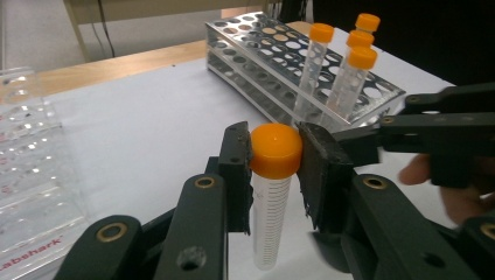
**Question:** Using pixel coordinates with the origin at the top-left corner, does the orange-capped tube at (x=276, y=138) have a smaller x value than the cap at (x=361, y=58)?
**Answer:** yes

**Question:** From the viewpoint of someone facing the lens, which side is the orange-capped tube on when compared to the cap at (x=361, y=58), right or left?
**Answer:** right

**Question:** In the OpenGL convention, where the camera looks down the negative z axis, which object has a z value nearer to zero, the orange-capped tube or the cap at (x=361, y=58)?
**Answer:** the orange-capped tube

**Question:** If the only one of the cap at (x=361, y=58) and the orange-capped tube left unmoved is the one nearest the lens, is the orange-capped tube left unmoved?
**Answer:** yes

